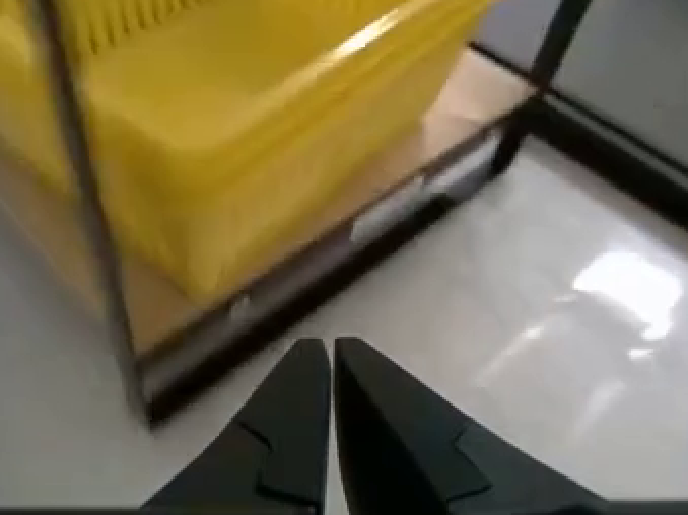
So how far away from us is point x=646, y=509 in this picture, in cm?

4

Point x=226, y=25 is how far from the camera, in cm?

32

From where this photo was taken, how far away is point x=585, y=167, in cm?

34

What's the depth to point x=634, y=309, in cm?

29

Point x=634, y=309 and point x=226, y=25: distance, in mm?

226

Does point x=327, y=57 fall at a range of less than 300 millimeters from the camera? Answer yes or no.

Yes

